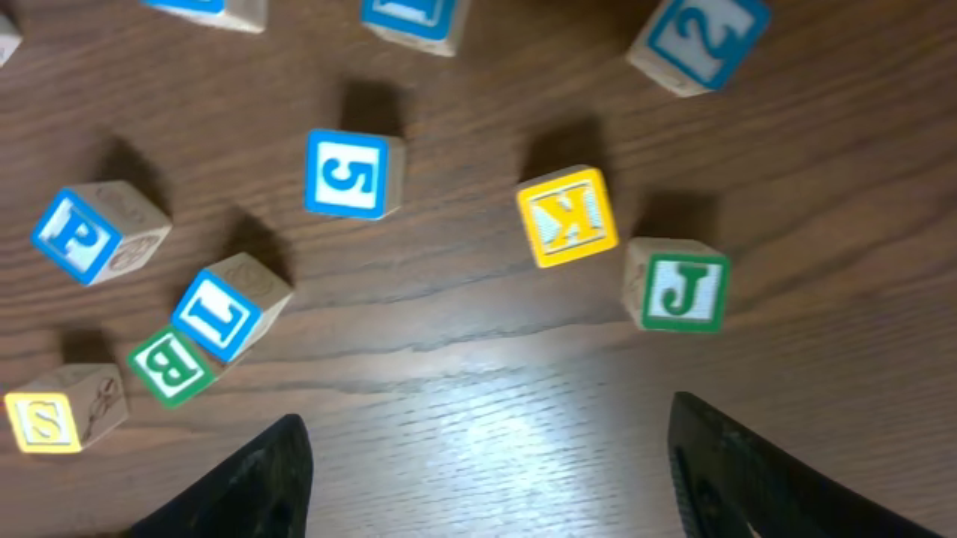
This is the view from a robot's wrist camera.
Operator check: the yellow cube at (562, 199) left or right of TCP?
(A) right
(B) left
Answer:
A
In the eye-in-hand camera, how far vertically is the yellow cube at (562, 199) from the gripper's approach line?
(A) down 0.8 inches
(B) up 0.8 inches
Answer:
B
Forward distance along the tool axis, fingertips to the yellow cube at (562, 199)?
(A) 1.7 inches
(B) 2.6 inches
(C) 3.8 inches
Answer:
C
